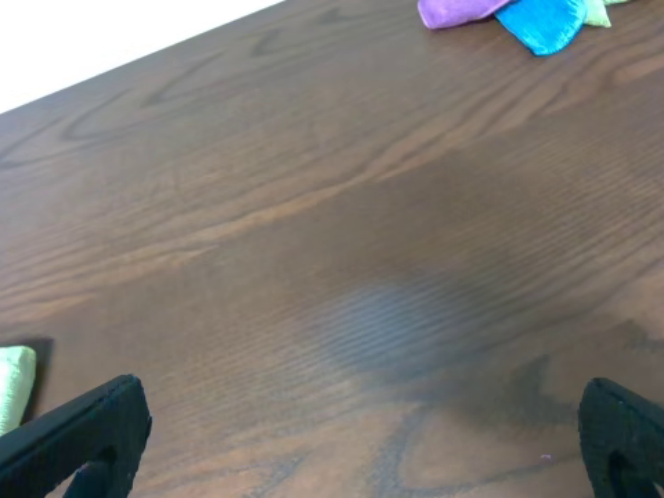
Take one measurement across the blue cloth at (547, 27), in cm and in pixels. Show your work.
Actual size ≈ 6.7 cm
Edges: (506, 27), (580, 27)
Size in the image = 580 - 506 = 74 px
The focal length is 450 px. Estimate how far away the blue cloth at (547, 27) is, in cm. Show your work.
Depth = focal length × actual size / size in the image = 450 × 6.7 / 74 = 40.7 cm
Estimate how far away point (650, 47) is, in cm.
40.2
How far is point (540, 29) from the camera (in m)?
0.425
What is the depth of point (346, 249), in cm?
34.6
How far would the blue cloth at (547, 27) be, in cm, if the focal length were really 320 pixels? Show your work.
Depth = focal length × actual size / size in the image = 320 × 6.7 / 74 = 29.0 cm
